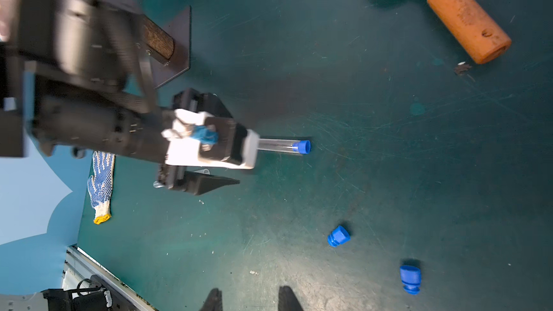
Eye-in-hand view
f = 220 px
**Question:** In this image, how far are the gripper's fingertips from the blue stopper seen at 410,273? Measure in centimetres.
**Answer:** 18.3 centimetres

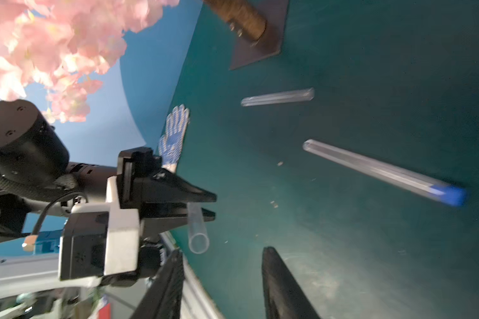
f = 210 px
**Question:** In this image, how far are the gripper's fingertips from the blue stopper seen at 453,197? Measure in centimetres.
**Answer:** 23.7 centimetres

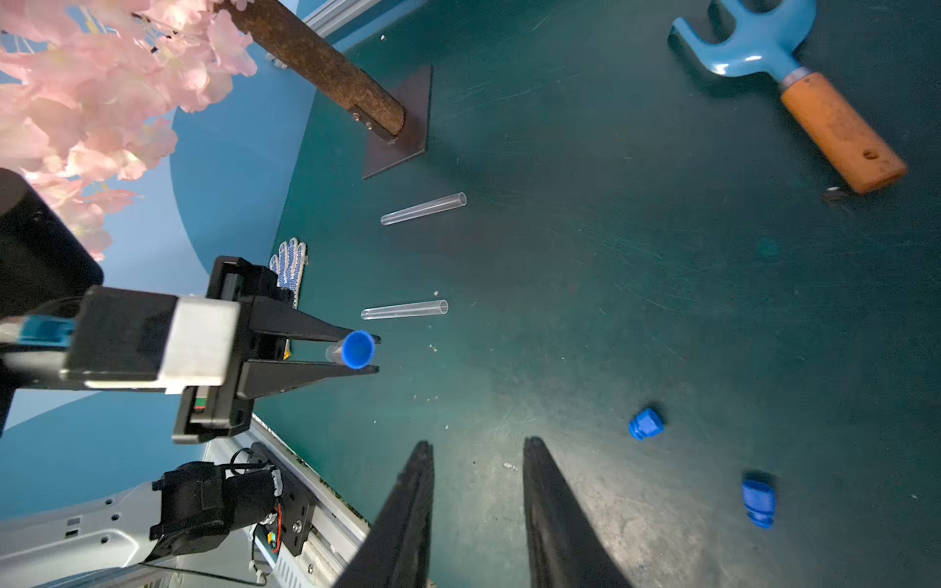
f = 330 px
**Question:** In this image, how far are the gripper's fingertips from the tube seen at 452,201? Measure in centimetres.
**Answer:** 34.2 centimetres

